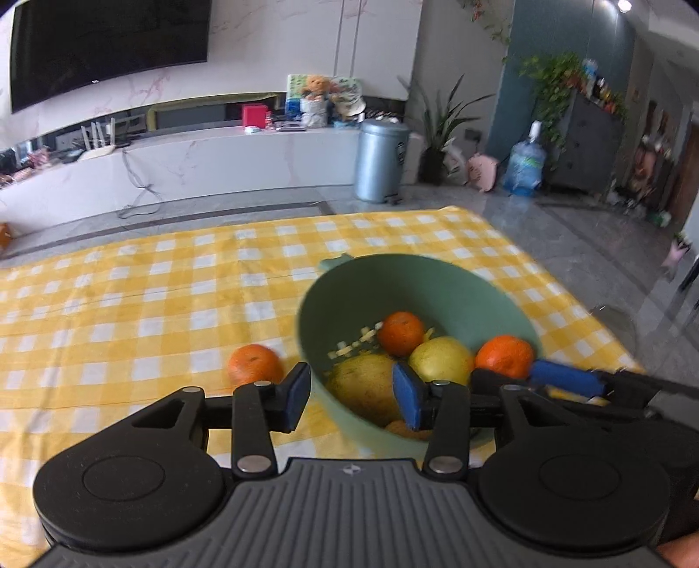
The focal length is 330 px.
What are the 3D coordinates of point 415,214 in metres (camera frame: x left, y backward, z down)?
(-0.117, -0.574, -0.141)

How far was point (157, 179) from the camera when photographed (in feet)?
4.321

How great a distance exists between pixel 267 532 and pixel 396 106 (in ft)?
6.972

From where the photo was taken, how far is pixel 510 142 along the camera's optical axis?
219.7 cm

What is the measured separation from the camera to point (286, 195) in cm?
155.0

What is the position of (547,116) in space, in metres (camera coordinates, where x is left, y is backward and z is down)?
(-1.544, -1.938, -1.382)

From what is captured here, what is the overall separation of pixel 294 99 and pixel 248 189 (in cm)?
56.4

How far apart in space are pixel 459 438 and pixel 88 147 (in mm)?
1956

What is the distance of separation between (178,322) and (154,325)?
2.8cm

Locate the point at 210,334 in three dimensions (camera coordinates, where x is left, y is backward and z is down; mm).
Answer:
(141, -304, 43)

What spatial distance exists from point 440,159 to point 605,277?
3.966ft

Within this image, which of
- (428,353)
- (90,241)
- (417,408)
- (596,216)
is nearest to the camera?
(417,408)

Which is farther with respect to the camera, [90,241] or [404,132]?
[404,132]

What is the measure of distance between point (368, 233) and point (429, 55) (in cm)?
183.6

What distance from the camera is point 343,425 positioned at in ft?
0.659

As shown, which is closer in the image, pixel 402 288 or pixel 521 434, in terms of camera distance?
pixel 521 434

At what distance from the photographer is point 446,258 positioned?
465 millimetres

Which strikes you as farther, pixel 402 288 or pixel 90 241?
pixel 90 241

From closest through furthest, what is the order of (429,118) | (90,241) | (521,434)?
1. (521,434)
2. (90,241)
3. (429,118)

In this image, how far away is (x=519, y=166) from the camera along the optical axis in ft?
6.628

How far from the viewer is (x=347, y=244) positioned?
0.462 m

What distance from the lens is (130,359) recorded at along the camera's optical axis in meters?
0.262

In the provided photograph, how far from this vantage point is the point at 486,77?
179.2cm
